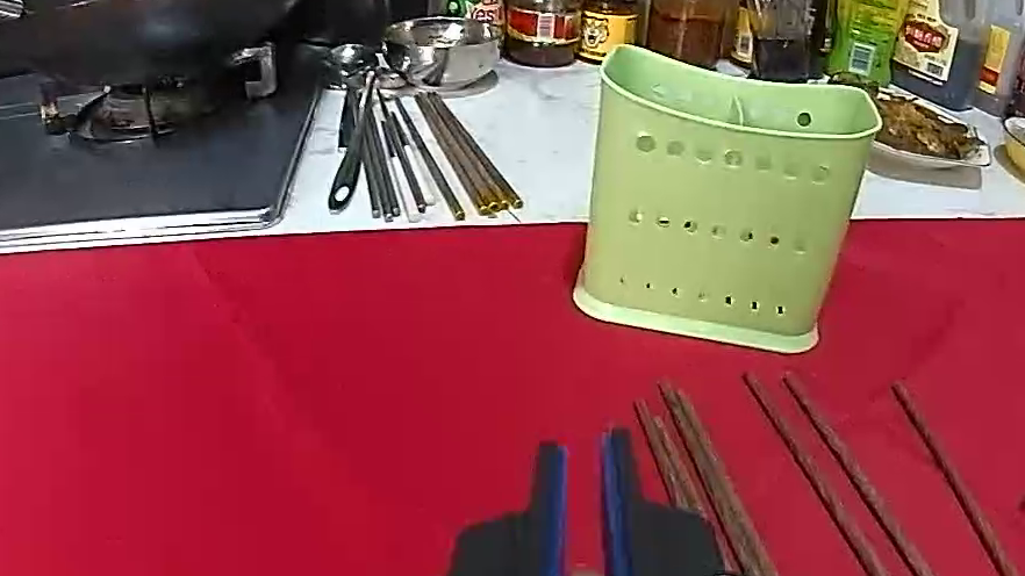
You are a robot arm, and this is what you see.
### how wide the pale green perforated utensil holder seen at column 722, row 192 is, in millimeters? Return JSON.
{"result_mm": 133}

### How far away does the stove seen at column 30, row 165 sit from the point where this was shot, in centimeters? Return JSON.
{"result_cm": 48.7}

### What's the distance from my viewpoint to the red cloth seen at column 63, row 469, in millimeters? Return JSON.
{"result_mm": 262}

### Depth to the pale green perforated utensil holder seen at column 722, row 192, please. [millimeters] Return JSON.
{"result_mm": 346}

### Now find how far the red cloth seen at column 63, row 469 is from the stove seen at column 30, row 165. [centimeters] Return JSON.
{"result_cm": 38.0}

